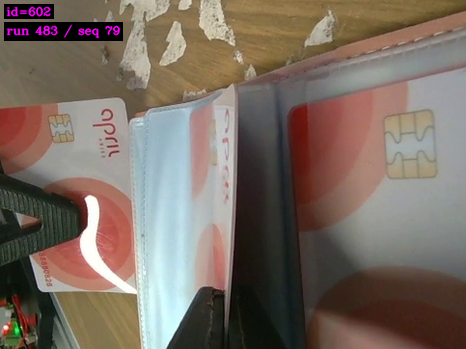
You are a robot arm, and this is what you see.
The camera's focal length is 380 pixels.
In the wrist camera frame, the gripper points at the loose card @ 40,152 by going up.
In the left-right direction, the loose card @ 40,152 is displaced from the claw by 7.5 cm left.
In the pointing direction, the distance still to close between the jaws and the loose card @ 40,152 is 6.8 cm.
